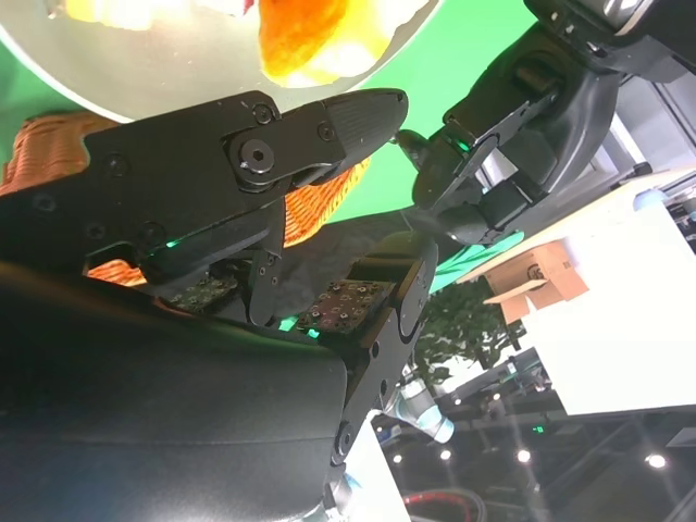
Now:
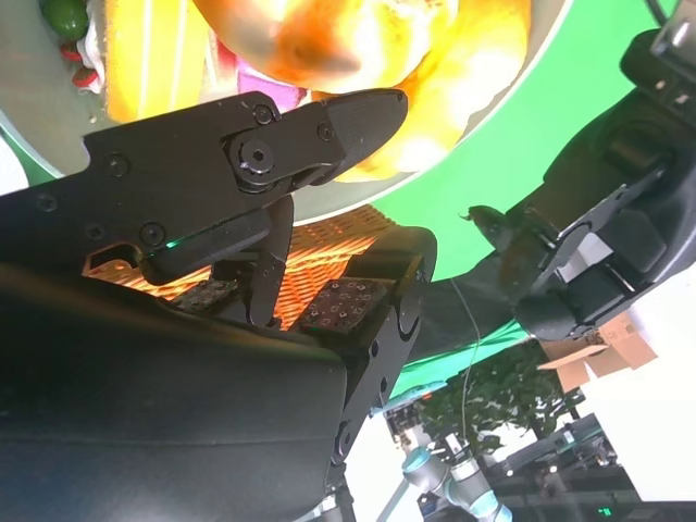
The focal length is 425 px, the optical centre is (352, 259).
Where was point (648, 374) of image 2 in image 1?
[580, 305]
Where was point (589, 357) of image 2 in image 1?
[530, 291]
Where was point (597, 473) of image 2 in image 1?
[534, 398]
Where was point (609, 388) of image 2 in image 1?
[548, 324]
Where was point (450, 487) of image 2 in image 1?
[400, 406]
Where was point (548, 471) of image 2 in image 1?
[492, 398]
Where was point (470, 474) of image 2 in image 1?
[417, 392]
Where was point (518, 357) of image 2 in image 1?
[467, 295]
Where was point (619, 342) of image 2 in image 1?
[556, 276]
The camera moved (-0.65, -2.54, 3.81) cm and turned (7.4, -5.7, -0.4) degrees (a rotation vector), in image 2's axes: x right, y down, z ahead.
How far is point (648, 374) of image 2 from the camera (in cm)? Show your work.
In image 1: (580, 305)
Lens distortion: small
Corrected for the turn = (580, 305) rotated by (-7.4, 5.7, 0.4) degrees = (644, 368)
Shift in y = 368 - 374 = -6 px, too small to triangulate
Depth ≈ 212.4 cm
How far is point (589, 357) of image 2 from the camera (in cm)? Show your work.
In image 1: (530, 291)
Lens distortion: small
Corrected for the turn = (530, 291) rotated by (-7.4, 5.7, 0.4) degrees = (586, 352)
Shift in y = 352 - 357 = -5 px, too small to triangulate
Depth ≈ 217.5 cm
